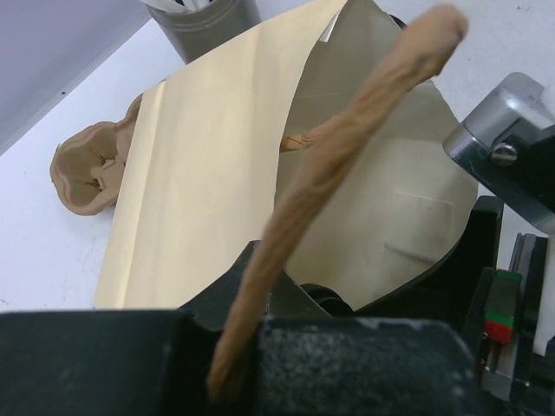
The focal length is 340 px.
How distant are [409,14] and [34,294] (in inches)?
23.77

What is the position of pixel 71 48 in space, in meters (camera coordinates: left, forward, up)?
(0.304, 0.501, 0.244)

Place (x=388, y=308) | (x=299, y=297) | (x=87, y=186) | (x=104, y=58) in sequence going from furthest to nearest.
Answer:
(x=104, y=58) > (x=87, y=186) > (x=388, y=308) > (x=299, y=297)

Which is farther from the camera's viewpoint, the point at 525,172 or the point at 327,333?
the point at 525,172

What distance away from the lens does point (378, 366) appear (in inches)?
1.22

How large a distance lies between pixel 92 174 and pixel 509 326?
1.559 feet

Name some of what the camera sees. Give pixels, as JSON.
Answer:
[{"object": "paper bag", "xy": [208, 173]}]

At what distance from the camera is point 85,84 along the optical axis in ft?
1.646

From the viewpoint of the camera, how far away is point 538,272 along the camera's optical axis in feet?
0.377

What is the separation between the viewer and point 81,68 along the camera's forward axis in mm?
527

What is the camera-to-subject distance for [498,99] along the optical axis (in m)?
0.092

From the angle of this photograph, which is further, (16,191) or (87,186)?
(16,191)

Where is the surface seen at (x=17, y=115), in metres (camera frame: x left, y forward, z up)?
(0.395, 0.516, 0.147)

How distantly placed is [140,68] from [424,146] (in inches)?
16.93

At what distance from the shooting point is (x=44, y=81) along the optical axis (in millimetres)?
508

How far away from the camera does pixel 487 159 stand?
96 mm

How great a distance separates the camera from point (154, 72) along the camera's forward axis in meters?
0.483

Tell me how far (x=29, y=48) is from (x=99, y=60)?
3.48 inches
